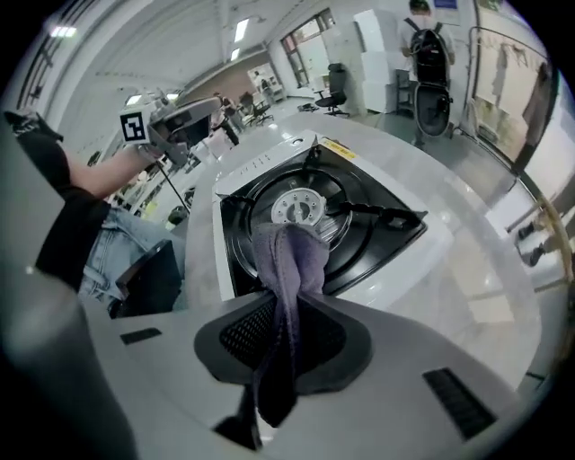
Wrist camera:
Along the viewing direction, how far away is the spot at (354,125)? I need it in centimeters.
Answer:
Estimated at 36.7 cm.
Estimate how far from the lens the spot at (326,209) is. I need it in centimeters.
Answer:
16.2 cm or so.
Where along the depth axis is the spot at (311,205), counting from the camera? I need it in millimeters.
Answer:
That's 172 mm.
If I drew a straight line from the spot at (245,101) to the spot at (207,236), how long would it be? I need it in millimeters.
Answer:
About 4663 mm, straight-line.
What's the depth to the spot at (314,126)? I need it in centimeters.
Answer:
It's 44.2 cm away.
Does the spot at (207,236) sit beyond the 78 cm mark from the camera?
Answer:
no
